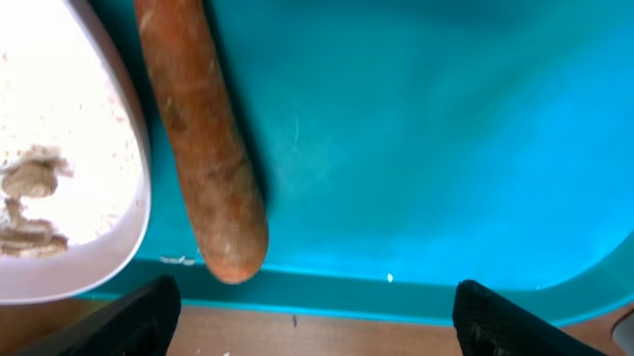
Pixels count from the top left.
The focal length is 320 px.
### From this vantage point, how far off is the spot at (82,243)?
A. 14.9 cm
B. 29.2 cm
A

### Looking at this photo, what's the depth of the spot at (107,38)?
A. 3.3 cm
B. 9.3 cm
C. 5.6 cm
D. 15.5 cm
B

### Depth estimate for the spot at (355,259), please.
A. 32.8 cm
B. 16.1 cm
B

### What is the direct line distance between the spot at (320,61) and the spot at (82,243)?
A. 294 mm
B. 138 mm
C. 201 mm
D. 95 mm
B

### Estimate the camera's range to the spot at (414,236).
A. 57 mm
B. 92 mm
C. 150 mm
C

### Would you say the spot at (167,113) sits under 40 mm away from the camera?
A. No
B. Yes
A

